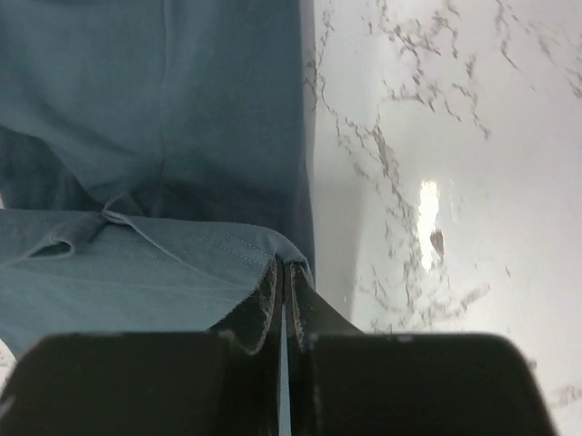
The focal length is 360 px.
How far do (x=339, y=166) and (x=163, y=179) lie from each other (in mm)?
103

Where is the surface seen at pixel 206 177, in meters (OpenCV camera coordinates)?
(-0.047, -0.024, 0.204)

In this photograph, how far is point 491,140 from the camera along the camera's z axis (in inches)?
7.06

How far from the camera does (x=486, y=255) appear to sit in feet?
0.643

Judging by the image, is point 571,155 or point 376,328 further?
point 376,328

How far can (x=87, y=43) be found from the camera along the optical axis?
7.58 inches

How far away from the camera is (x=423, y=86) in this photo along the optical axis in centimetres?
18.0

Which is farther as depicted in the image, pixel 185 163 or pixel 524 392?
pixel 185 163

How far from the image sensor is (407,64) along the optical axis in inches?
7.01

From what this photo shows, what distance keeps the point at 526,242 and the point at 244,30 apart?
185mm

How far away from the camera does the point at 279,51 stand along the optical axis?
178 mm

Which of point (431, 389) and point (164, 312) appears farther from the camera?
point (164, 312)

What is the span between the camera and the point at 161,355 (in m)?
0.032

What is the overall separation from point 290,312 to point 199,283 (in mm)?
106

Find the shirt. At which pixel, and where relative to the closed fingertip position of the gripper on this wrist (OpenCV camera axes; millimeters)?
[155, 119], offset (-72, -76, 48)

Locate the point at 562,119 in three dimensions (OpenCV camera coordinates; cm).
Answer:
(13.2, -4.8, 17.0)

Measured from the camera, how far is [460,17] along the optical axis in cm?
16.8

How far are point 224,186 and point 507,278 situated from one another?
0.168 m
